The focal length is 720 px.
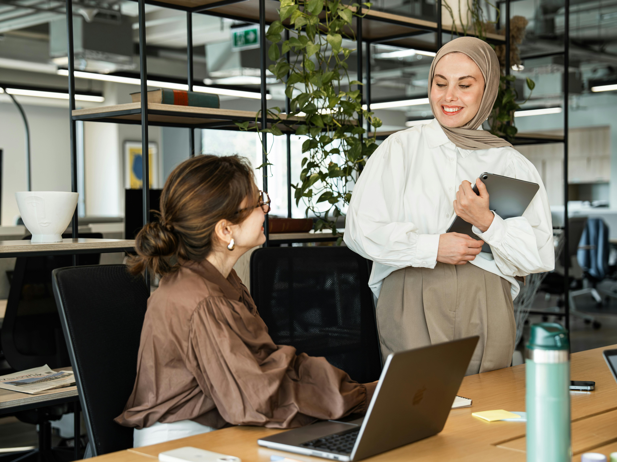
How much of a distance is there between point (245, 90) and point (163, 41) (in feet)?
7.39

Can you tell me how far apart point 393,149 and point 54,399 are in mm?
1312

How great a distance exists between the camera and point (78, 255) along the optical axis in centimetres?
318

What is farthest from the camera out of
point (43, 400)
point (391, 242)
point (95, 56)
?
point (95, 56)

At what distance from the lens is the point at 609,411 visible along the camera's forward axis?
137cm

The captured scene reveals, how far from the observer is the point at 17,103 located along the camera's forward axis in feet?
21.5

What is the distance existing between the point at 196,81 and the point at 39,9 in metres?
2.39

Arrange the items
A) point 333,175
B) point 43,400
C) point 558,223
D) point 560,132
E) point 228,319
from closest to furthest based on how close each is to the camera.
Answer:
point 228,319
point 43,400
point 333,175
point 558,223
point 560,132

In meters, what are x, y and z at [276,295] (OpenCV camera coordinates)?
(-0.08, 0.16, 1.78)

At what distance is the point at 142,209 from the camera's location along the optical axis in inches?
144

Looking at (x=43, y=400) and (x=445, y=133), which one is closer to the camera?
(x=445, y=133)

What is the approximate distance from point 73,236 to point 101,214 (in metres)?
8.86

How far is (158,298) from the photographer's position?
4.33 ft

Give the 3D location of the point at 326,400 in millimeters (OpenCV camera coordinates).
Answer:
(32, 304, 1295)

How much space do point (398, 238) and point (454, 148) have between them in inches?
12.4

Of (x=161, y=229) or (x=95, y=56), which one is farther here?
(x=95, y=56)

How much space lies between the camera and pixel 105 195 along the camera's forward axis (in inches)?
433

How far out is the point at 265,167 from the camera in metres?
2.73

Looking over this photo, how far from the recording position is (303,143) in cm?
299

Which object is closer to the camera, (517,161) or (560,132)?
(517,161)

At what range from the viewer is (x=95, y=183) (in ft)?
35.9

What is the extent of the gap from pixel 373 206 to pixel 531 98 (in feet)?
32.5

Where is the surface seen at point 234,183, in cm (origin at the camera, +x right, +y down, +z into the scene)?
(-14, -9, 140)
